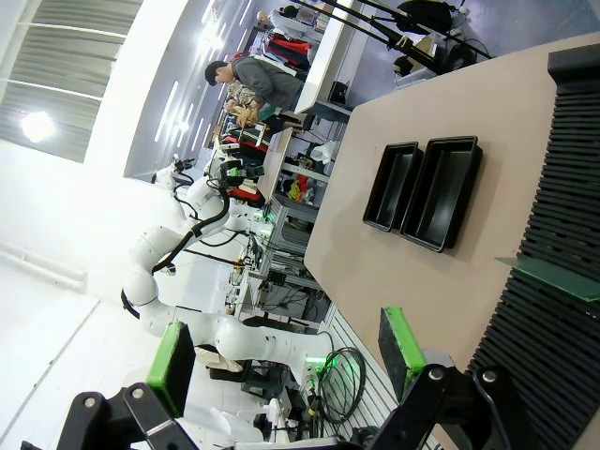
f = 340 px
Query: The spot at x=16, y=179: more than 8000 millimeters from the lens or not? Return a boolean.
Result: false
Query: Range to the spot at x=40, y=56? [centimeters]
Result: 286
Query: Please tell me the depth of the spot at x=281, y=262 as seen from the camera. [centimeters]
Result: 298
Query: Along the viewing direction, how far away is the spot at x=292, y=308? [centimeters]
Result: 349
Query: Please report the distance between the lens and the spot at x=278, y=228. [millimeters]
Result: 2635
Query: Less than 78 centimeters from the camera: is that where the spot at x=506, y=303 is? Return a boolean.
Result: true
